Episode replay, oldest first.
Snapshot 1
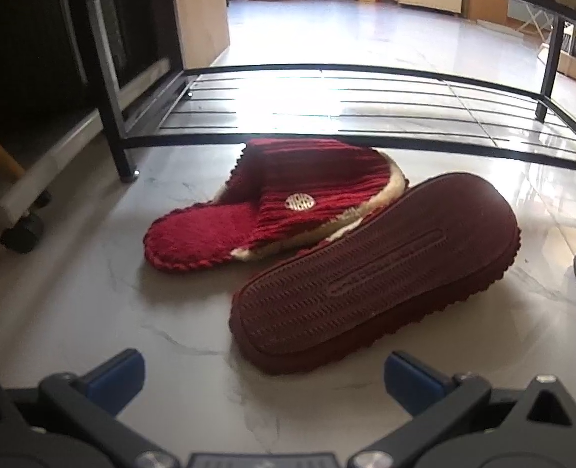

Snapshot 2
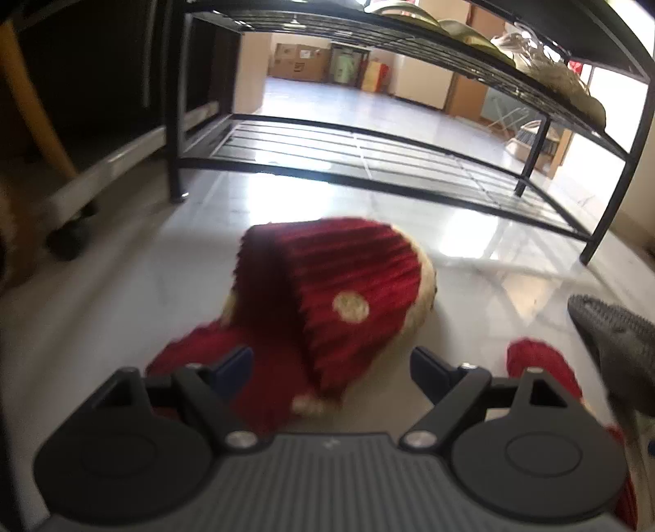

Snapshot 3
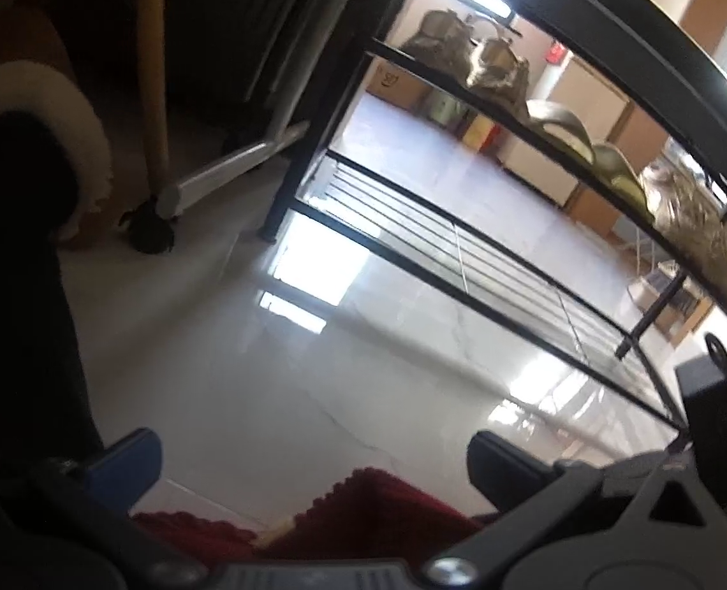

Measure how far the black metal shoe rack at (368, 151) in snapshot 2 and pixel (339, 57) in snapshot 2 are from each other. 2.35 metres
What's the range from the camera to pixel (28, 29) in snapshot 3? 0.28 metres
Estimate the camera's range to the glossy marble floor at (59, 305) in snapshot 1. 0.30 metres
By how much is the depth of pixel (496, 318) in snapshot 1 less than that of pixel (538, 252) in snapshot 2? 0.16 metres
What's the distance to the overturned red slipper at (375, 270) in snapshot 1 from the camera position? 0.28 metres
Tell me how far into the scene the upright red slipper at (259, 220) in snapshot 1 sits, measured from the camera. 0.34 metres
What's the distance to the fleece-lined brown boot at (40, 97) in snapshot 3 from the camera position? 0.27 metres
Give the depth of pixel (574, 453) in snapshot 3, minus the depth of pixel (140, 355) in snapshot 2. 0.32 metres
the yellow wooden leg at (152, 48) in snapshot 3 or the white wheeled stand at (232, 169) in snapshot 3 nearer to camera the yellow wooden leg
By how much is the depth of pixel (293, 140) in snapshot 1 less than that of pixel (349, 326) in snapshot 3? 0.09 metres
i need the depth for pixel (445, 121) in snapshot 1 0.57 metres
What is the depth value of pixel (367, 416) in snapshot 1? 0.23 metres
